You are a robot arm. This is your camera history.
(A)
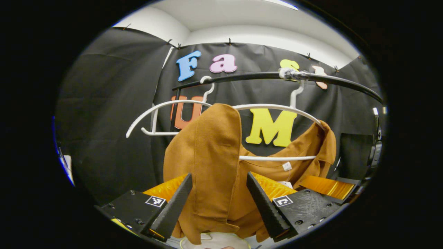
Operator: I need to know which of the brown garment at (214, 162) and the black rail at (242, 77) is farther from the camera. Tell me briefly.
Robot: The black rail is further away.
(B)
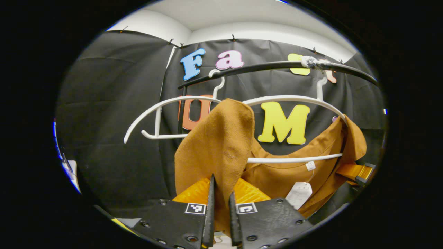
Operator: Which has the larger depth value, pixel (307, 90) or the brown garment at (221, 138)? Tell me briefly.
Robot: It would be pixel (307, 90).
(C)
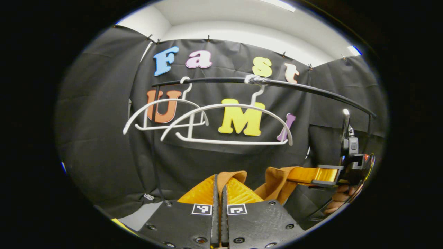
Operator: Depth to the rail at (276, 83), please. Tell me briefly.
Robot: Maybe 206mm.
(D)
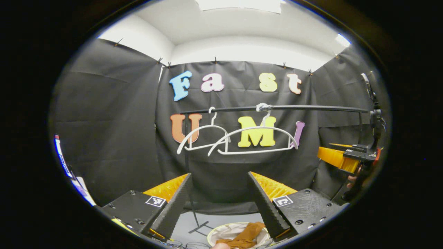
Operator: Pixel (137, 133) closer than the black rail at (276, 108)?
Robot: Nope.
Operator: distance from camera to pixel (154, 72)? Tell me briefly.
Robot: I'd say 915mm.
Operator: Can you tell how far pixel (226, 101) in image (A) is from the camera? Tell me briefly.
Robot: The camera is 755mm from pixel (226, 101) in image (A).
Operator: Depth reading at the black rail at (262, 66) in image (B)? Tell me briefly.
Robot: 158mm.
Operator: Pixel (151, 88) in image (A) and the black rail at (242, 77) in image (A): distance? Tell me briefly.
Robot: Straight line: 871mm.
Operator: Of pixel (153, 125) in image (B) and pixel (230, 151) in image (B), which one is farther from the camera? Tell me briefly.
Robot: Pixel (153, 125) in image (B) lies farther out.
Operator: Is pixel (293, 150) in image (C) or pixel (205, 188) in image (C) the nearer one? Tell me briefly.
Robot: The closer one is pixel (205, 188) in image (C).
